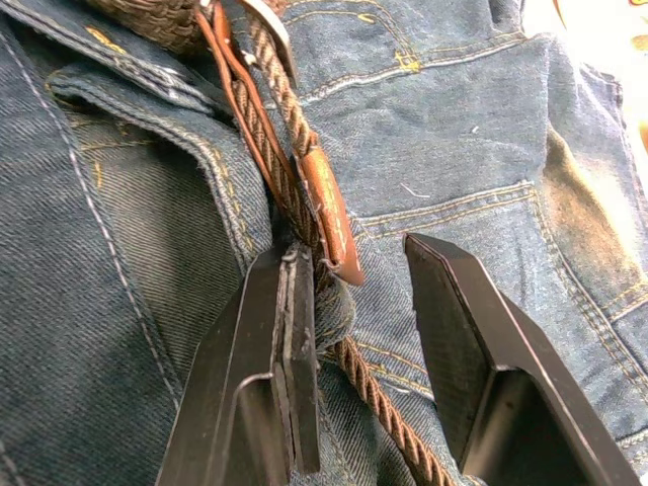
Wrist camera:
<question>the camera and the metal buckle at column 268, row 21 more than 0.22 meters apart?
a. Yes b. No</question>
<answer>b</answer>
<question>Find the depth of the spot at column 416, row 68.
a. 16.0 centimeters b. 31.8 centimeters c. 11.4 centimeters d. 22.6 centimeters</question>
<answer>d</answer>
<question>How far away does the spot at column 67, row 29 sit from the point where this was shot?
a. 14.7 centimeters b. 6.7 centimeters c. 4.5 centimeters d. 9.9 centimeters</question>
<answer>d</answer>
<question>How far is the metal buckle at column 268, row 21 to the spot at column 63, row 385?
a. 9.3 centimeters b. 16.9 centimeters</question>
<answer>a</answer>
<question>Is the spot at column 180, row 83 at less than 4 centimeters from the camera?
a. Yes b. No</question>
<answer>b</answer>
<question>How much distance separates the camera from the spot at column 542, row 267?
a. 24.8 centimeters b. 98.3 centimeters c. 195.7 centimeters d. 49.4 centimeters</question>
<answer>a</answer>
